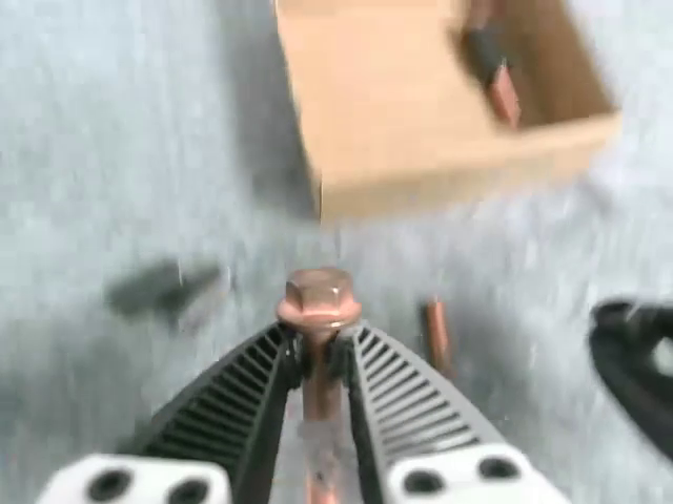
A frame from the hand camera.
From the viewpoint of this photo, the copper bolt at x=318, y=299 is 12 centimetres away.
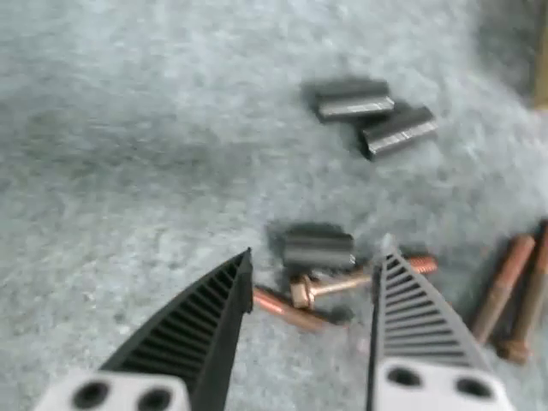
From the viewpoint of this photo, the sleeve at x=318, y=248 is 18 centimetres away.
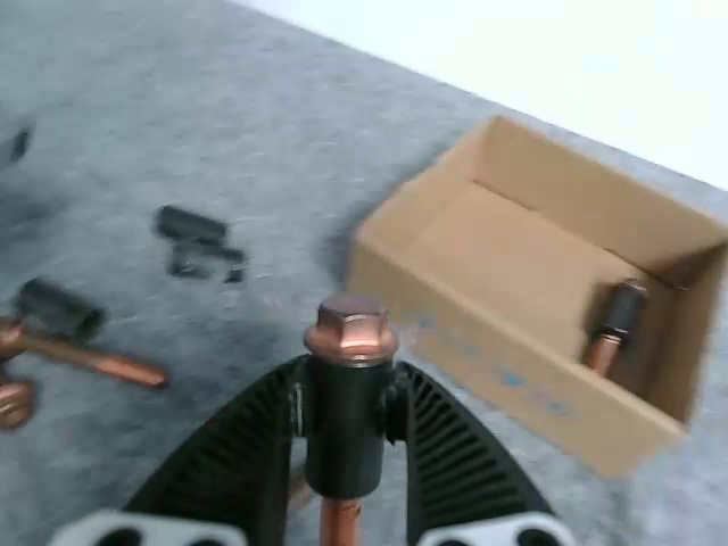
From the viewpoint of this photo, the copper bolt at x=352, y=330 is 11 centimetres away.
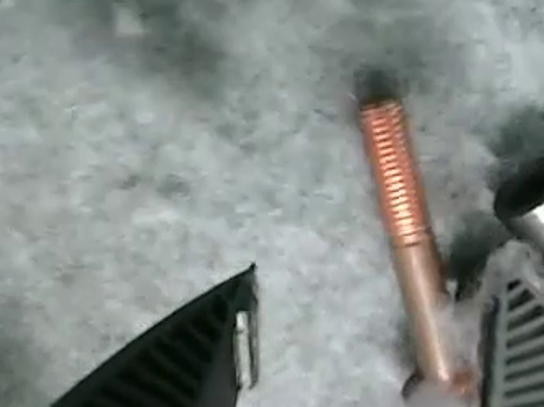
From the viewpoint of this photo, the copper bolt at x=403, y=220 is 15 centimetres away.
